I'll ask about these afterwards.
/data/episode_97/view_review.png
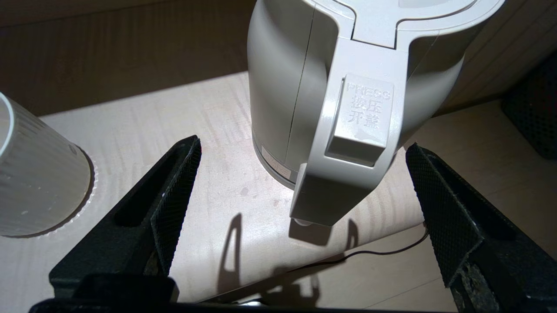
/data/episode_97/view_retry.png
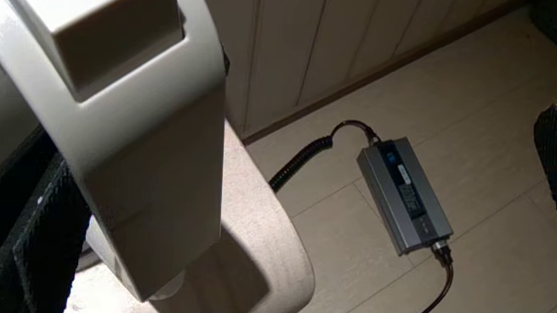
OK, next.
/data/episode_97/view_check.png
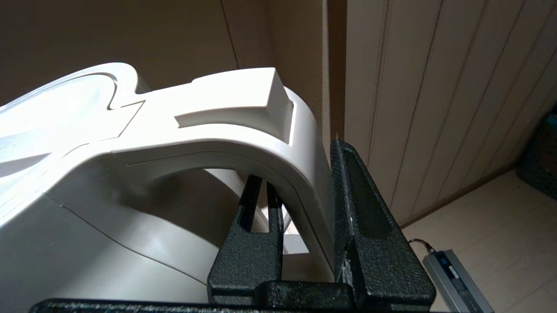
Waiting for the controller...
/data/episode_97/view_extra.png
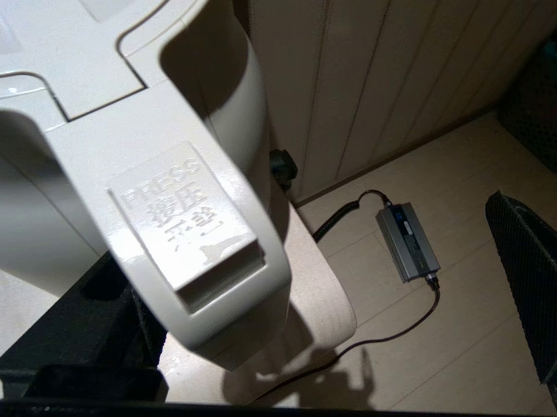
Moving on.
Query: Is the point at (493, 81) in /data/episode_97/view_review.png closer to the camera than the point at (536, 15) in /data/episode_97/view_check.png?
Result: no
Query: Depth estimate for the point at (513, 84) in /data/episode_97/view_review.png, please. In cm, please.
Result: 116.8 centimetres
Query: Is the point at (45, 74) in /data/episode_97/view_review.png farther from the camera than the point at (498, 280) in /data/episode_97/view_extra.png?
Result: no
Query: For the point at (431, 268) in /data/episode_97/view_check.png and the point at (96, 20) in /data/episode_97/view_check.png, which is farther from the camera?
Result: the point at (431, 268) in /data/episode_97/view_check.png
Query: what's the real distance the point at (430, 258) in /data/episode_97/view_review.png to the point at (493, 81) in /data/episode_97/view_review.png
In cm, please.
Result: 73.0 centimetres
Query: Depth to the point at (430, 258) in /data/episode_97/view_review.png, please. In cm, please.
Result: 99.3 centimetres
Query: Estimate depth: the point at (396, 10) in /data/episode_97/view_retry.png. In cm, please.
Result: 101.8 centimetres
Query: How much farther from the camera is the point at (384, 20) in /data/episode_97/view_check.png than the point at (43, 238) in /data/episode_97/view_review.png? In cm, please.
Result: 17.5 centimetres
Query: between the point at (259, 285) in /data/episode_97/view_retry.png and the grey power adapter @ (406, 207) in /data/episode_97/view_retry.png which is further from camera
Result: the grey power adapter @ (406, 207) in /data/episode_97/view_retry.png
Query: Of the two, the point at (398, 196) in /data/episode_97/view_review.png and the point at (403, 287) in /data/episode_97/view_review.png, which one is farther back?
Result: the point at (403, 287) in /data/episode_97/view_review.png
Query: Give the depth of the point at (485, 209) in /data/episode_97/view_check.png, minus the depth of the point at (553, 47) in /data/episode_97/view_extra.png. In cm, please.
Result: 18.8 centimetres
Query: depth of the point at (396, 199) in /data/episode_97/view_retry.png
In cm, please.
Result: 106.4 centimetres
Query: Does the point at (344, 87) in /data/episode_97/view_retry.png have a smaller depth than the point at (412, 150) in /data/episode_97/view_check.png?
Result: no
